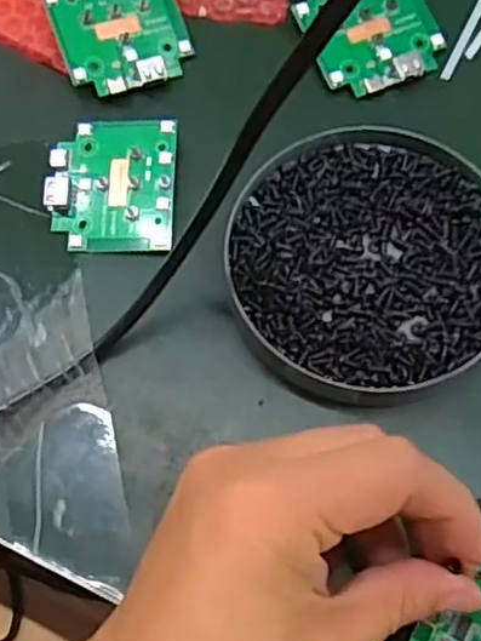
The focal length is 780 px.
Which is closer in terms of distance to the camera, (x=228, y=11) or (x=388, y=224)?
(x=388, y=224)

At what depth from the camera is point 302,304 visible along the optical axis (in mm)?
303

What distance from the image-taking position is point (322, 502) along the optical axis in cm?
20.9

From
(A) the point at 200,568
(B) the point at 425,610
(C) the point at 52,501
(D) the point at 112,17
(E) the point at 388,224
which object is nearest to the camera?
(A) the point at 200,568

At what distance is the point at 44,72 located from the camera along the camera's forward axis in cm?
36.8

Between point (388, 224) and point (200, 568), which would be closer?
point (200, 568)

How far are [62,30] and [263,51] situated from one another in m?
0.09

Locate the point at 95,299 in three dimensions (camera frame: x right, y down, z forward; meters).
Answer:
(-0.061, -0.008, 0.323)

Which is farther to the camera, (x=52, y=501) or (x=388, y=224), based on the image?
(x=388, y=224)

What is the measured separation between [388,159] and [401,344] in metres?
0.08

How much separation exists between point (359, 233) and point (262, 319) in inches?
2.21

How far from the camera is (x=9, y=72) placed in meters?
0.37

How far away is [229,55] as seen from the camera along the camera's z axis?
0.36 meters

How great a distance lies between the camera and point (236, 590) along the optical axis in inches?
8.13

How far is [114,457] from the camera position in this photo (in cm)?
29.9

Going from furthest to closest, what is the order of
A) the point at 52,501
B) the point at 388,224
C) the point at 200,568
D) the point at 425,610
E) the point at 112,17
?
the point at 112,17 > the point at 388,224 > the point at 52,501 > the point at 425,610 > the point at 200,568

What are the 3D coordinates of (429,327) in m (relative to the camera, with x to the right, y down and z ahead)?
(0.073, 0.003, 0.304)

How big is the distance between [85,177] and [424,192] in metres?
0.14

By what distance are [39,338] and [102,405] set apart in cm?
3.9

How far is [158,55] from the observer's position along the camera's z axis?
36.2 cm

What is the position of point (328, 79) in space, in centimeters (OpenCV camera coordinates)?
(4.0, -10.9, 36.0)

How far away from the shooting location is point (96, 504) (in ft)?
0.96

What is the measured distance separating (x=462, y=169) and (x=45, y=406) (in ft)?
0.64
